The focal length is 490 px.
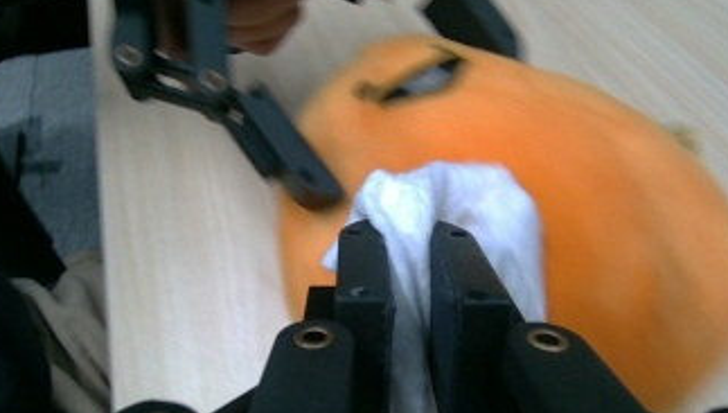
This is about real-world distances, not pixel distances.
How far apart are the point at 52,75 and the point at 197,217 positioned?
150.5cm

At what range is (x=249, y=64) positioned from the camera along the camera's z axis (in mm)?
297

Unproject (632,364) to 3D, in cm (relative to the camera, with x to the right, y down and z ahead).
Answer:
(5.0, 3.0, 9.1)

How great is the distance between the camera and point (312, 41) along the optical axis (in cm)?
30.4

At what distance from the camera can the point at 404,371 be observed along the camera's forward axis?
8.5 centimetres

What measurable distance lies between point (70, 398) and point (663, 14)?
400 mm

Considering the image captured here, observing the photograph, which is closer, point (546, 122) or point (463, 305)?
point (463, 305)

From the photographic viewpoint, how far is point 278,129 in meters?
0.131

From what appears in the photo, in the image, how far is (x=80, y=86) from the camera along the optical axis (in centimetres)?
137.8

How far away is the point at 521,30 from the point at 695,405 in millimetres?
211

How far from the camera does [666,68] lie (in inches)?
10.19

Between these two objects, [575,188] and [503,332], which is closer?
[503,332]

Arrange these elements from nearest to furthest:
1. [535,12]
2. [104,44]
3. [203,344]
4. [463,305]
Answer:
[463,305], [203,344], [535,12], [104,44]

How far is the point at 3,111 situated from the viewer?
53.15 inches

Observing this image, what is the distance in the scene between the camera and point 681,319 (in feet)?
0.310

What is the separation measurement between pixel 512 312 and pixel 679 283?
0.062 metres

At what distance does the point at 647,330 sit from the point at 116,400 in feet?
0.597

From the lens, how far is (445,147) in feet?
0.414

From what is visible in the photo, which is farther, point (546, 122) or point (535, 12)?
point (535, 12)

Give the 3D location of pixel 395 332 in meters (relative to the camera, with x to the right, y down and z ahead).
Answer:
(0.006, 0.023, 0.087)

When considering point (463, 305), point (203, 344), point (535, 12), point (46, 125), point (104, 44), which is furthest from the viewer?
point (46, 125)

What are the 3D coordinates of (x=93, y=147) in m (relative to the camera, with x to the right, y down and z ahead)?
(-0.687, -0.148, 1.230)

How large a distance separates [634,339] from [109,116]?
0.936 ft
